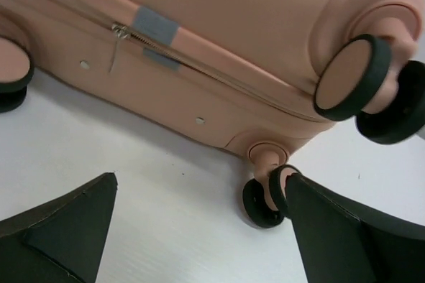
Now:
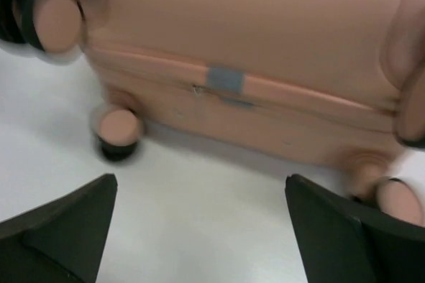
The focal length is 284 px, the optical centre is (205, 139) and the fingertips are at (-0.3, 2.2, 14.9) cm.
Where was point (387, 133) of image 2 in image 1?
[301, 119]
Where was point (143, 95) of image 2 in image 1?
[42, 27]
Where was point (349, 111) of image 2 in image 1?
[274, 87]
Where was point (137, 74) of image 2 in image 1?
out of view
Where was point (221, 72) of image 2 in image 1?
[154, 15]
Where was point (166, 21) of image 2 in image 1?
out of view
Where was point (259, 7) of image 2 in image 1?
out of view
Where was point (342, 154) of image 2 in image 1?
[250, 139]
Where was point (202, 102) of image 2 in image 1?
[119, 52]
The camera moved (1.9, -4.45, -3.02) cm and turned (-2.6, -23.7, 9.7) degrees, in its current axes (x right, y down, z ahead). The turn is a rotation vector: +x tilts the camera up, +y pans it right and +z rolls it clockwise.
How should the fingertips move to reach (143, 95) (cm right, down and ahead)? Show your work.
Match in image 1: (42, 27)
Lens distortion: small
With the camera's turn undone = (42, 27) rotated by (2.6, 23.7, -9.7) degrees = (158, 45)
Shift in y = 45 - 95 = -50 px
Pixels from centre = 45 - 139 = -94 px
Depth = (focal length * move down - pixels from centre * move ahead) / shift = (284 * (-4.45) - (-94) * (-3.02)) / (-50) = (-1263.8 - 283.88) / (-50) = -1547.68 / (-50) = 31.0 cm
Right of the camera = (x - centre x) * depth / focal length = (143 - 205) * 31.0 / 284 = -6.8 cm
Down from the camera = (y - centre y) * depth / focal length = (95 - 139) * 31.0 / 284 = -4.8 cm
From the fingertips = (right, down, depth) - fingertips = (-6.8, -4.8, 31.0) - (-0.3, 2.2, 14.9) = (-6.5, -7.0, 16.1) cm
If I closed now, would that point be between the fingertips? no
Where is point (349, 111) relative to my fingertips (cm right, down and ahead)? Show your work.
Match in image 1: (274, 87)
Lens distortion: small
With the camera's turn undone = (274, 87) rotated by (2.6, 23.7, -9.7) degrees = (408, 36)
Shift in y = 36 - 111 = -75 px
Pixels from centre = 36 - 139 = -103 px
Depth = (focal length * move down - pixels from centre * move ahead) / shift = (284 * (-4.45) - (-103) * (-3.02)) / (-75) = (-1263.8 - 311.06) / (-75) = -1574.86 / (-75) = 21.0 cm
Right of the camera = (x - centre x) * depth / focal length = (349 - 205) * 21.0 / 284 = 10.6 cm
Down from the camera = (y - centre y) * depth / focal length = (111 - 139) * 21.0 / 284 = -2.1 cm
From the fingertips = (right, down, depth) - fingertips = (10.6, -2.1, 21.0) - (-0.3, 2.2, 14.9) = (10.9, -4.3, 6.1) cm
If I closed now, would that point be between the fingertips? no
